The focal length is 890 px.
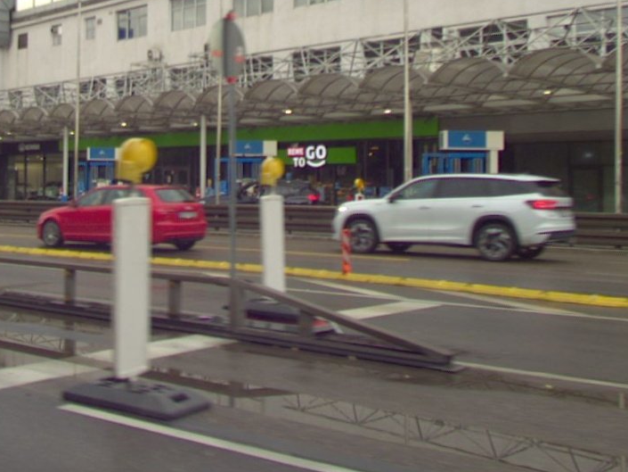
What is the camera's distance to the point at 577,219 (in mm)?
16753

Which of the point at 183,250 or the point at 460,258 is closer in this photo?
the point at 183,250

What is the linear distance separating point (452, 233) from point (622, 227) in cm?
288

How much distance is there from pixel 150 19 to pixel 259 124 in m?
12.5

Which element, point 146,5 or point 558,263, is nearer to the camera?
point 558,263

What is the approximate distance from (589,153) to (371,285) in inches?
1139

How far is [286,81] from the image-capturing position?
35.6 meters

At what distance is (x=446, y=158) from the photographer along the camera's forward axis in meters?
30.5

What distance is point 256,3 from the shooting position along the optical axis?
145ft

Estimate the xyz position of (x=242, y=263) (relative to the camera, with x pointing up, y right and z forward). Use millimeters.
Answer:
(-504, -1333, 16582)

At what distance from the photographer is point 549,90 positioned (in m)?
27.3

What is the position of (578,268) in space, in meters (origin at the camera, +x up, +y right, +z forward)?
(-0.50, 4.51, 16.85)

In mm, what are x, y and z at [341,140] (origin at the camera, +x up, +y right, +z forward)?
(4139, 1160, 40215)

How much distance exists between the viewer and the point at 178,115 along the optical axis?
35.0 meters

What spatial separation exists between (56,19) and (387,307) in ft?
157

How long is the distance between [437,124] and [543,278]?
23.2 m

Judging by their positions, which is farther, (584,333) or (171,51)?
(171,51)

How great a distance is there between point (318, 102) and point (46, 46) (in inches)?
1220

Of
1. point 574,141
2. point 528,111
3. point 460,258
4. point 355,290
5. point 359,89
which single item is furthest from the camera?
point 574,141

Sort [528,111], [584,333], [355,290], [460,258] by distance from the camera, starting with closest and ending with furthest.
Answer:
[355,290]
[584,333]
[460,258]
[528,111]

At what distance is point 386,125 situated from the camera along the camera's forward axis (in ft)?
127

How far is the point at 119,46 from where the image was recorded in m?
50.2

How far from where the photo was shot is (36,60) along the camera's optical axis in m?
55.7
